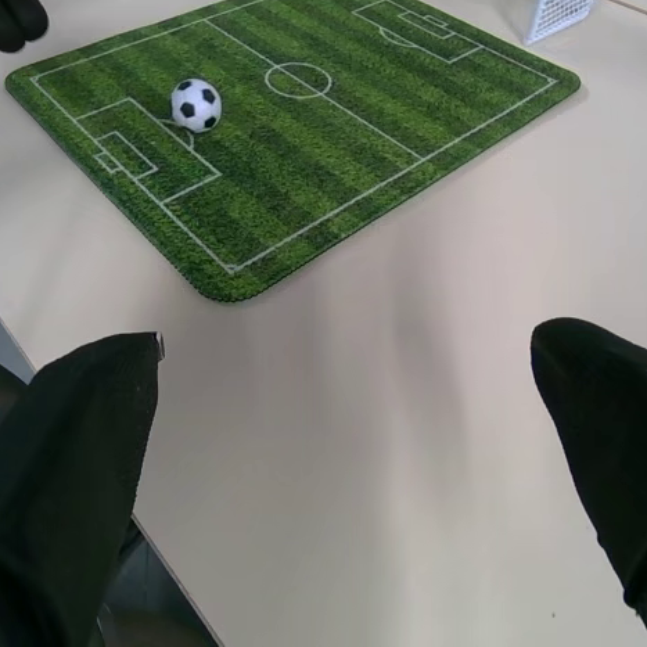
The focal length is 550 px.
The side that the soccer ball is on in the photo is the left.
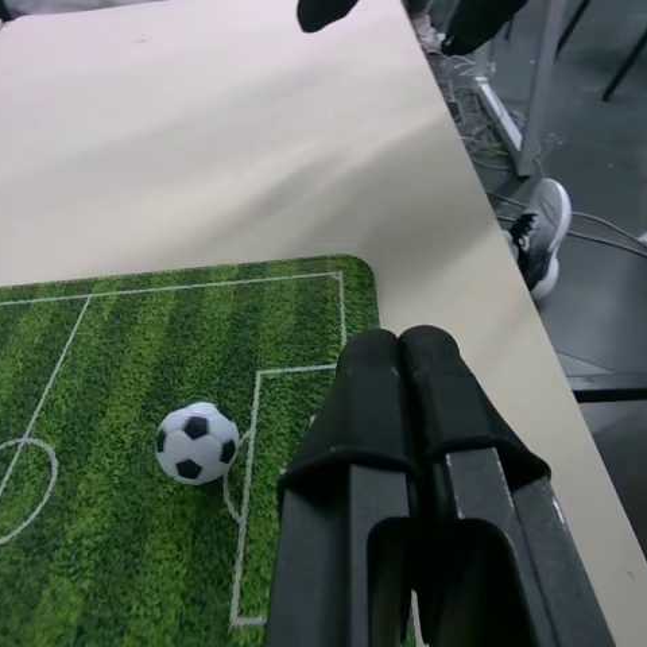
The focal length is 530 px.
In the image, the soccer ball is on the left.
